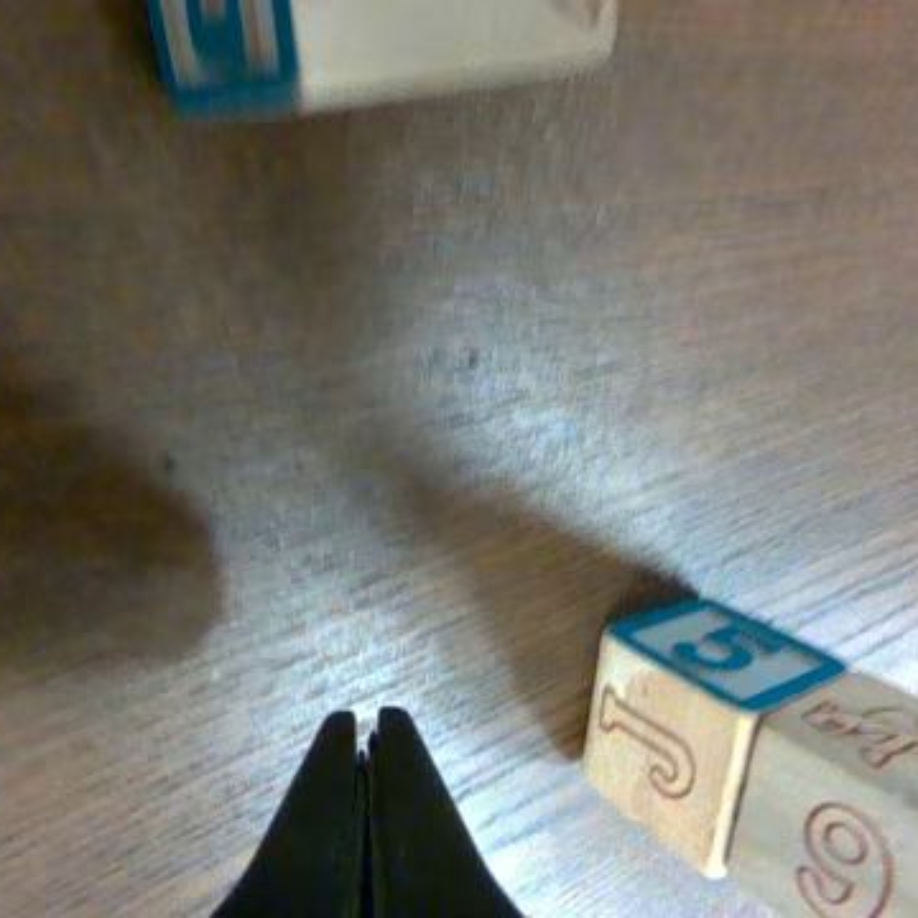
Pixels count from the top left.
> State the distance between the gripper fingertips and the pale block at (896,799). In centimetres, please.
approximately 7.0cm
